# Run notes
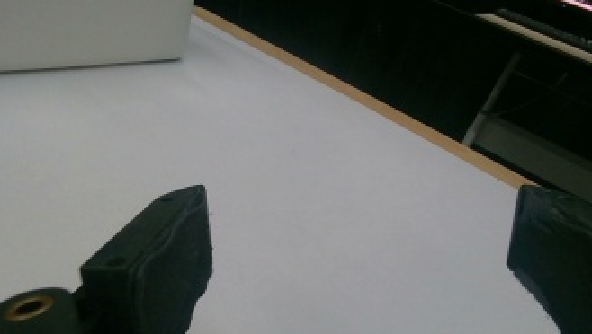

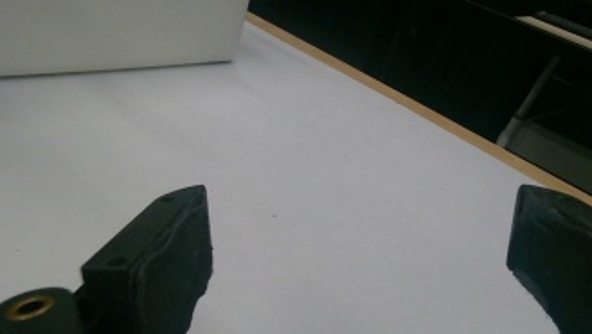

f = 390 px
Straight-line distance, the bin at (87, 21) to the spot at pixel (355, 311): 299 mm.
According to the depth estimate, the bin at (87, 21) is 324 mm from the camera.
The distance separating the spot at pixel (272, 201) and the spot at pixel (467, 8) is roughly 1028 mm.
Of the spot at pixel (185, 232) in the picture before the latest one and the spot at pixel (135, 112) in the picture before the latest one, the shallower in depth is the spot at pixel (185, 232) in the picture before the latest one.
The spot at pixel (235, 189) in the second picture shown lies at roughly 273 mm from the camera.
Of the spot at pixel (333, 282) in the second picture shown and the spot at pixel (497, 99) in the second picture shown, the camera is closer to the spot at pixel (333, 282) in the second picture shown.
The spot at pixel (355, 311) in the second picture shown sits 211 mm from the camera.
